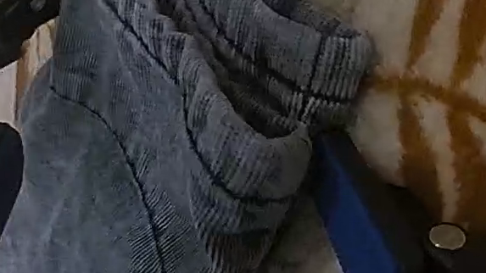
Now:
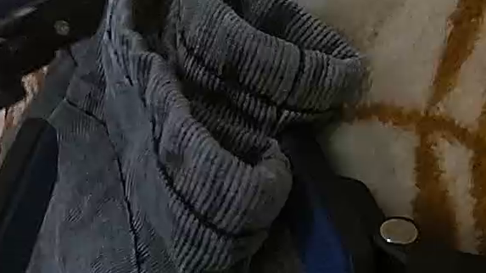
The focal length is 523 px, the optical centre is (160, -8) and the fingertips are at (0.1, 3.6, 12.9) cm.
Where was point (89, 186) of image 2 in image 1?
[98, 173]
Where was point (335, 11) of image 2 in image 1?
out of view
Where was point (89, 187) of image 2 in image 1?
[98, 174]
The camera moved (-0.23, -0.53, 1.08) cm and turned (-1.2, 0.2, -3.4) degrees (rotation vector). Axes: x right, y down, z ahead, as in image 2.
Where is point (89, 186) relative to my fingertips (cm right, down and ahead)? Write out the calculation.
Same point in image 1: (98, 173)
Lens distortion: too large to triangulate
Estimated depth ≈ 16.8 cm
Right of the camera ≈ -2.4 cm
Down from the camera ≈ 6.6 cm
From the fingertips = (right, down, depth) - fingertips = (-2.4, 6.6, 16.8) - (0.1, 3.6, 12.9) = (-2.5, 3.0, 3.9) cm
Between the fingers? no
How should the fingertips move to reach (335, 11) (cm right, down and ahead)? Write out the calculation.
Same point in image 1: out of view, so can't triangulate
Estimated depth ≈ 12.3 cm
Right of the camera ≈ 4.3 cm
Down from the camera ≈ 0.5 cm
From the fingertips = (right, down, depth) - fingertips = (4.3, 0.5, 12.3) - (0.1, 3.6, 12.9) = (4.2, -3.1, -0.6) cm
Between the fingers? no
